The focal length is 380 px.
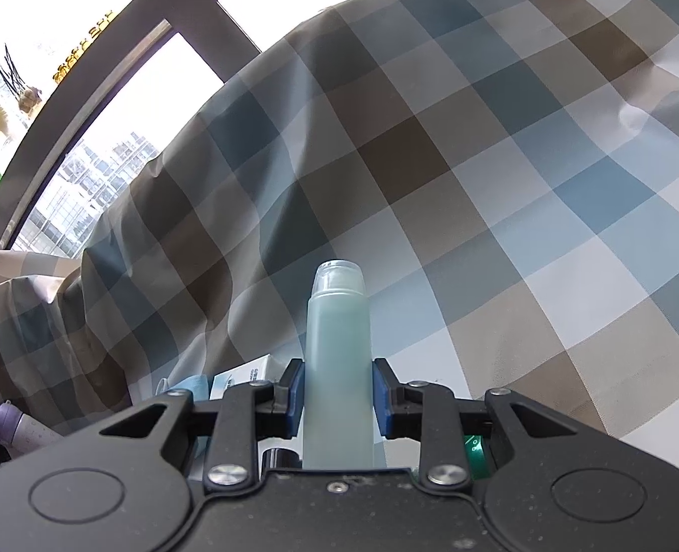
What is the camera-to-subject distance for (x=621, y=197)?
0.208 meters

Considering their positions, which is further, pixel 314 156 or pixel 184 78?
pixel 184 78

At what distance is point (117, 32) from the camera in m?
0.404

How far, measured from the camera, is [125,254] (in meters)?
0.402

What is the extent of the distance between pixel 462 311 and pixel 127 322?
0.404 metres

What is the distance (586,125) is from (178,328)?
474 mm

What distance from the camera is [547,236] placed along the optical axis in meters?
0.234

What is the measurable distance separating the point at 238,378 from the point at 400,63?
32.0 cm

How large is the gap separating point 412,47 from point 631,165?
224 mm

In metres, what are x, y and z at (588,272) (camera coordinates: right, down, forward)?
(0.156, -0.002, 0.198)

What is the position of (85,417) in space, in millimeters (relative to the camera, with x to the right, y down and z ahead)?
(-387, 215, 445)

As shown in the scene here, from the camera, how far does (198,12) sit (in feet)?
1.274

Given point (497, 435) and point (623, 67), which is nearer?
point (497, 435)

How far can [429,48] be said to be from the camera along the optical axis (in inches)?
11.90

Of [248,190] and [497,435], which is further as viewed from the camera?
[248,190]

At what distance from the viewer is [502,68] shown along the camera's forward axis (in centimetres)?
28.3

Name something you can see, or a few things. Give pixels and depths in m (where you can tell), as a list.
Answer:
- window [50, 67]
- pale green bottle [338, 362]: 0.138 m
- lilac bottle [22, 429]
- mask [193, 385]

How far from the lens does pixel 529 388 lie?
0.182m
